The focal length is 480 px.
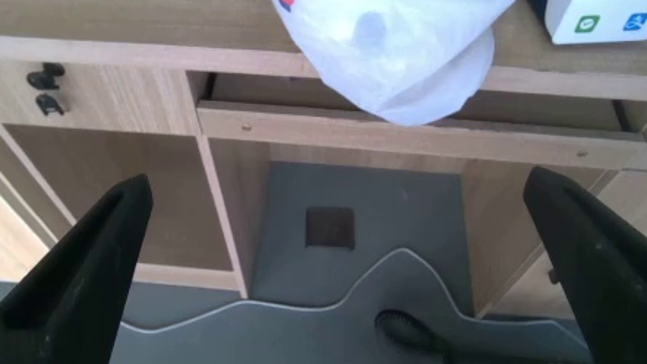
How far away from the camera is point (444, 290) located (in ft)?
3.620

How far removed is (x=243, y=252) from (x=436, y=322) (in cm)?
44.8

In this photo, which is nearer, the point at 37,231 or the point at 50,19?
the point at 50,19

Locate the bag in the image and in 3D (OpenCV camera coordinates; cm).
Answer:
(387, 24), at (4.9, -12.5, 39.9)

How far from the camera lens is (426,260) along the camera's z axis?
1.144m

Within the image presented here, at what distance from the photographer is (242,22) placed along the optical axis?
0.498m

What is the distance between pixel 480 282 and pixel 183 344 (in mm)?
644

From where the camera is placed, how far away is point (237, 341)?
1012 millimetres

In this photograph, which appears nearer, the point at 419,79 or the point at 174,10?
the point at 419,79

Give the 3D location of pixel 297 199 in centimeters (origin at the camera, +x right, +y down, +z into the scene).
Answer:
(-6.9, 4.6, 122.7)

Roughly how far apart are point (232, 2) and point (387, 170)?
833 millimetres

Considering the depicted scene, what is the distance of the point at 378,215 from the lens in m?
1.211

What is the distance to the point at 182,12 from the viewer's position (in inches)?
19.83

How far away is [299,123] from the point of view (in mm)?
577

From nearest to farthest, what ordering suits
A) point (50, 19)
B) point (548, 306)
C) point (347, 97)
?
point (347, 97)
point (50, 19)
point (548, 306)

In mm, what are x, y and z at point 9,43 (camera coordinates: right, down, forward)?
(-318, -141, 476)

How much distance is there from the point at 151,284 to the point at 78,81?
2.156 feet

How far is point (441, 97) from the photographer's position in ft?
1.420
